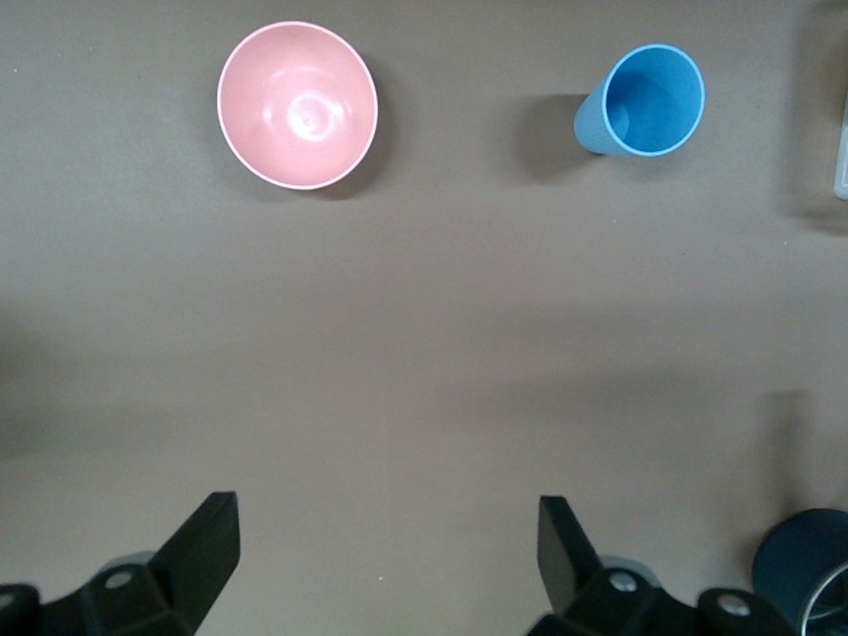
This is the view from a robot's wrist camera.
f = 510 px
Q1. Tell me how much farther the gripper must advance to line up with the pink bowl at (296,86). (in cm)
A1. About 33.5cm.

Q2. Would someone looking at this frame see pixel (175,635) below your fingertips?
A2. Yes.

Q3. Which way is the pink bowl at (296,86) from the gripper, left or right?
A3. Left.

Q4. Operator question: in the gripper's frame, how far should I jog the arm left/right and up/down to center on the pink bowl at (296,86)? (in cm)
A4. 10.6cm left, then 23.7cm up.

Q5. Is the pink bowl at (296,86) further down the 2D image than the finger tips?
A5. No.

